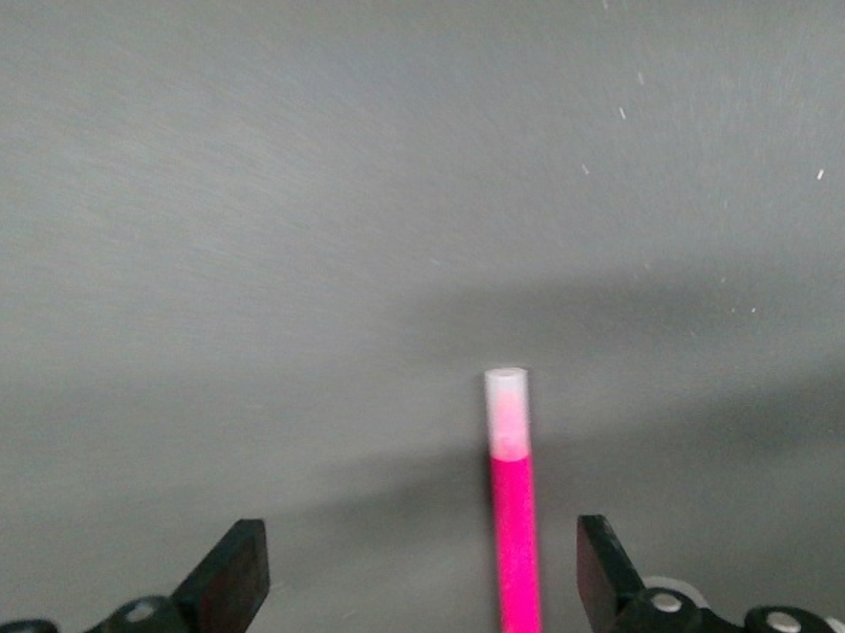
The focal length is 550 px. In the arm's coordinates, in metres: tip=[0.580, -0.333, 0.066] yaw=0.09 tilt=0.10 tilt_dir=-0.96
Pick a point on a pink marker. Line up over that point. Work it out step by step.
Pink marker: at (506, 383)
Where the gripper would land: (426, 462)
Offset right in the image ≈ 0.033 m
Offset up in the image ≈ 0.035 m
Image right, in the arm's axes = (cos(yaw), sin(yaw)) = (cos(0.09), sin(0.09)) = (0.996, 0.090)
Image up, in the arm's axes = (-sin(yaw), cos(yaw)) = (-0.090, 0.996)
Move = offset right * image right + offset up * image up = 0.033 * (0.996, 0.090) + 0.035 * (-0.090, 0.996) = (0.030, 0.038) m
Goal = tip + move = (0.580, -0.333) + (0.030, 0.038) = (0.610, -0.295) m
Length of the move = sqrt(0.030^2 + 0.038^2) = 0.048 m
Lined up already (within 0.02 m)? 0.048 >= 0.02, so no
